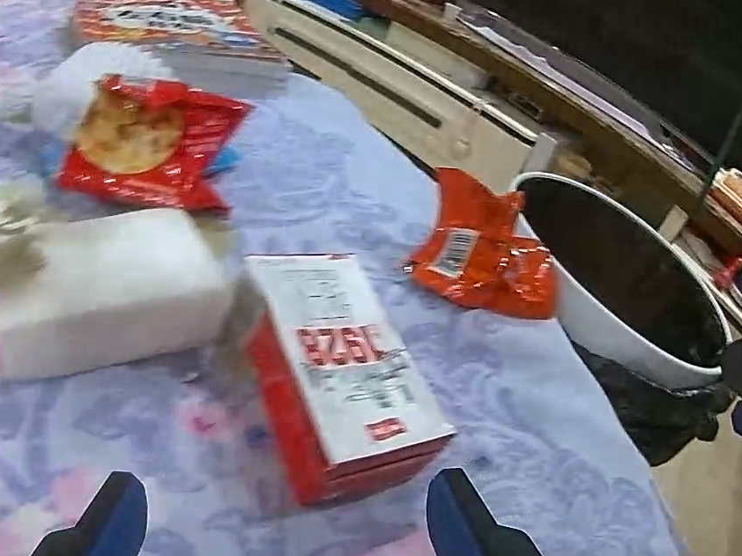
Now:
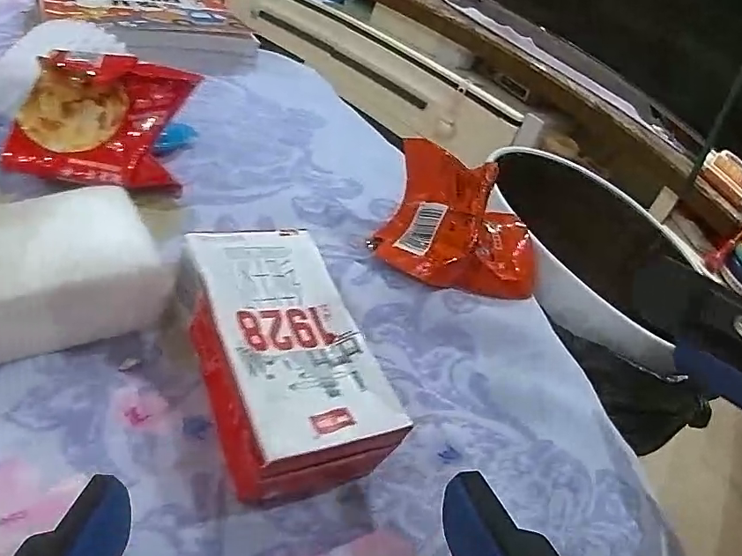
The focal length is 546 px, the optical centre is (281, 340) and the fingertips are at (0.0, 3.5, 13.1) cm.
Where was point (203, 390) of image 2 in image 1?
[260, 401]
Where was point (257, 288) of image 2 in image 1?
[313, 308]
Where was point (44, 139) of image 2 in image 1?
[101, 160]
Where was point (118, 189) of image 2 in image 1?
[180, 212]
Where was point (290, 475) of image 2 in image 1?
[348, 478]
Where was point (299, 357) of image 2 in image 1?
[353, 371]
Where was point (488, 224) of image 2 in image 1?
[514, 248]
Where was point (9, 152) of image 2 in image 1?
[65, 171]
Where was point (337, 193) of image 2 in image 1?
[373, 218]
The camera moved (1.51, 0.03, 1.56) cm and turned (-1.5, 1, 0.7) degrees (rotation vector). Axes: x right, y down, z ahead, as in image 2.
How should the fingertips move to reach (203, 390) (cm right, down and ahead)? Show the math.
Same point in image 1: (260, 401)
Lens distortion: small
Corrected for the turn = (260, 401) rotated by (1.5, -1, -0.7) degrees = (251, 387)
Disparity in x = 251 - 203 = 48 px
Pixels from centre = 251 - 281 = -30 px
Depth = (focal length × move right - pixels from centre × move ahead) / disparity = (546 × 1.51 - (-30) × 1.56) / 48 = (824.46 - (-46.8)) / 48 = 871.26 / 48 = 18.2 cm
Right of the camera = (x - centre x) × depth / focal length = (203 - 281) × 18.2 / 546 = -2.6 cm
Down from the camera = (y - centre y) × depth / focal length = (390 - 340) × 18.2 / 546 = 1.7 cm
Offset = (right, down, depth) - fingertips = (-2.6, 1.7, 18.2) - (0.0, 3.5, 13.1) = (-2.6, -1.8, 5.1) cm
Between the fingers? no
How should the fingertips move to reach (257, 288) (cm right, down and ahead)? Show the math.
Same point in image 1: (313, 308)
Lens distortion: small
Corrected for the turn = (313, 308) rotated by (1.5, -1, -0.7) degrees = (303, 293)
Disparity in x = 303 - 257 = 46 px
Pixels from centre = 303 - 281 = 22 px
Depth = (focal length × move right - pixels from centre × move ahead) / disparity = (546 × 1.51 - 22 × 1.56) / 46 = (824.46 - 34.32) / 46 = 790.14 / 46 = 17.2 cm
Right of the camera = (x - centre x) × depth / focal length = (257 - 281) × 17.2 / 546 = -0.8 cm
Down from the camera = (y - centre y) × depth / focal length = (288 - 340) × 17.2 / 546 = -1.6 cm
Offset = (right, down, depth) - fingertips = (-0.8, -1.6, 17.2) - (0.0, 3.5, 13.1) = (-0.8, -5.1, 4.1) cm
Between the fingers? no
